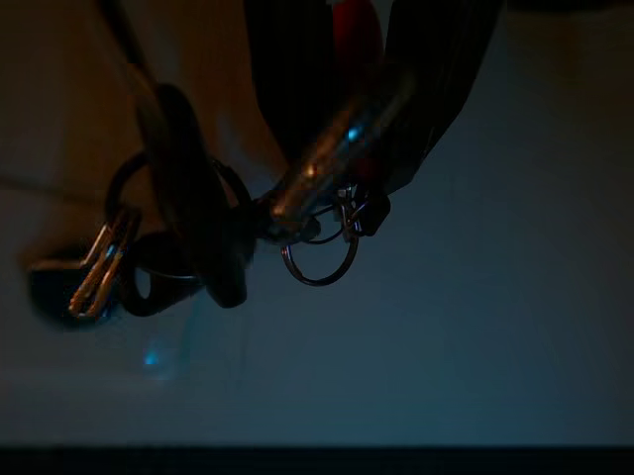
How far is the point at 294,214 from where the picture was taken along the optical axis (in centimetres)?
7.8

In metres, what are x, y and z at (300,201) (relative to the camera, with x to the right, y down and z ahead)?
(-0.003, -0.008, 0.077)

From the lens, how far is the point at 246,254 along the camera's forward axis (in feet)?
0.280

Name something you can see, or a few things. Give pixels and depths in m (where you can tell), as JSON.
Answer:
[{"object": "silver key", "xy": [98, 270]}, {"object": "fob", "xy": [198, 238], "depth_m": 0.073}, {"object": "ring", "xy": [319, 259]}]

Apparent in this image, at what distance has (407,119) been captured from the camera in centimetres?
7.7

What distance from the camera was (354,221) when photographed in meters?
0.092

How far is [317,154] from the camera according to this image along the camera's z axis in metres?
0.074

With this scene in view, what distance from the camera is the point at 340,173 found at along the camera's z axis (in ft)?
0.251

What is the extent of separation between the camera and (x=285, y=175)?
0.080 meters

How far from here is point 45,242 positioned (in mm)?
101

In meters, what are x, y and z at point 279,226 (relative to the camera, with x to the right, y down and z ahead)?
(-0.007, -0.004, 0.080)
